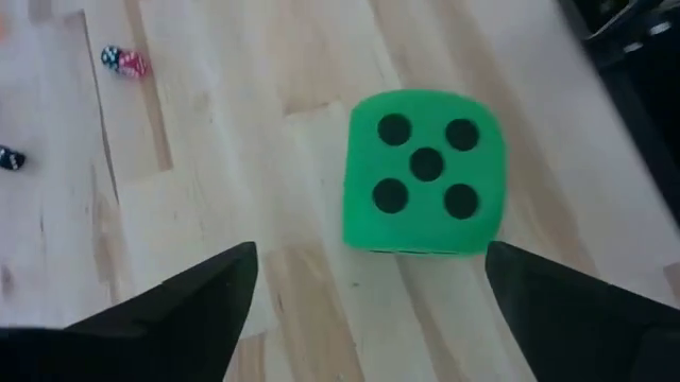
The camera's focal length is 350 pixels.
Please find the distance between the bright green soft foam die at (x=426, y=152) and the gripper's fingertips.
7.1 cm
